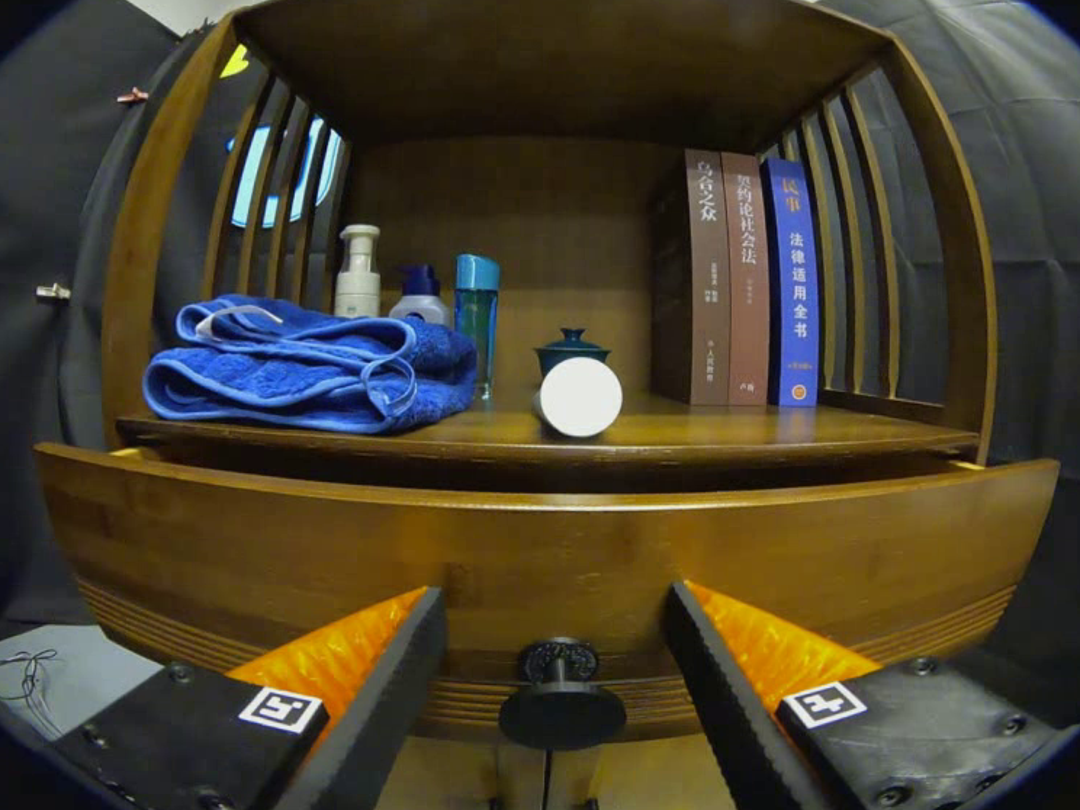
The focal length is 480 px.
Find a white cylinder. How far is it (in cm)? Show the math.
Position in the image: (578, 397)
Edge pixels: (543, 379), (617, 416)
Span in pixels = sqrt((617 - 543)^2 + (416 - 379)^2) = 83 px
Physical span ≈ 3.8 cm
Distance = focal length * physical span / span in pixels = 480 * 3.8 / 83 = 22.0 cm
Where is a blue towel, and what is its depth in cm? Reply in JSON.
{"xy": [288, 367], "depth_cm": 20.9}
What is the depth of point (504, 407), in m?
0.340
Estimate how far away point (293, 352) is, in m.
0.211
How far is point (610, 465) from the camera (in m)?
0.201
